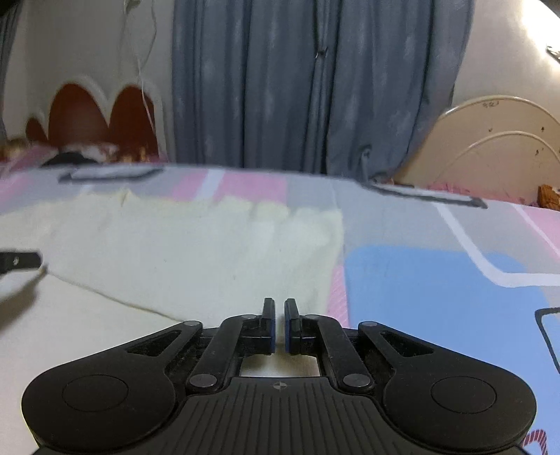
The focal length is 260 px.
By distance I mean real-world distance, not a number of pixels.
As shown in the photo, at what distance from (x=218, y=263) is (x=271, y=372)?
110 mm

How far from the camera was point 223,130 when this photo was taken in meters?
1.08

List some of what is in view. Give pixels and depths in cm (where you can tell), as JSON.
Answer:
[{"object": "cream wall", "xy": [70, 46]}, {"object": "dark red wooden headboard", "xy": [101, 116], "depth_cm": 108.5}, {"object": "patterned bedsheet", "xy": [437, 280], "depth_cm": 19.6}]

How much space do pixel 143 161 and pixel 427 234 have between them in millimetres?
1300

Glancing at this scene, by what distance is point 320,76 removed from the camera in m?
0.93

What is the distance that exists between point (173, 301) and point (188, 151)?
1182 millimetres

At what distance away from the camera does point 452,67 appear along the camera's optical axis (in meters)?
0.72

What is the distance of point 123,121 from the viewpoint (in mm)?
1107

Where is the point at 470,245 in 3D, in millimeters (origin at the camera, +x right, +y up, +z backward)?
(218, -2, -239)

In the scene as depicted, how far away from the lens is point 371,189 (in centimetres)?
33.6

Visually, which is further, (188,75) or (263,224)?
(188,75)

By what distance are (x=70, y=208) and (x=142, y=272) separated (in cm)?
20.5

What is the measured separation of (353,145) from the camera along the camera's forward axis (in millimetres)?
1035

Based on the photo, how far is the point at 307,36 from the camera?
0.84m

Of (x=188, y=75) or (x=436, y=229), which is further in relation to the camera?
(x=188, y=75)

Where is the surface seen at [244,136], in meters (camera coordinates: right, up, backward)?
(-0.163, 0.487, -1.098)

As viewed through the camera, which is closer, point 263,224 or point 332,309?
point 332,309

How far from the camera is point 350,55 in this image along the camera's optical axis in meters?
0.83
